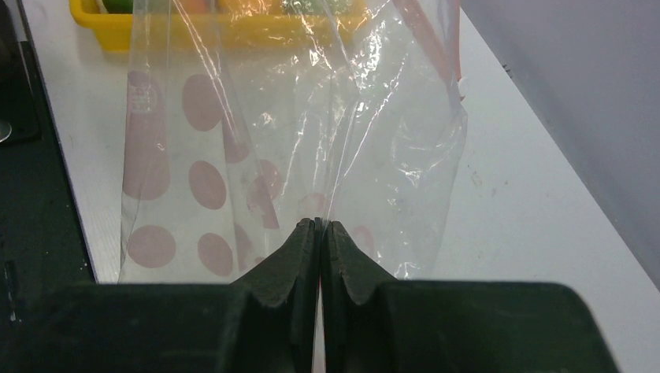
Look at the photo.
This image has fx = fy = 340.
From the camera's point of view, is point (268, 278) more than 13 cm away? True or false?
false
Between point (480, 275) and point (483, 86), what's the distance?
34.1 cm
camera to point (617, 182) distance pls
56.6 cm
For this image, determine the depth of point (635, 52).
49.6 cm
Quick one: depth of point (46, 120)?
37.4 cm
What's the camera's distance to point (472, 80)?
60.3 cm
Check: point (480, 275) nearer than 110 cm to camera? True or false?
true
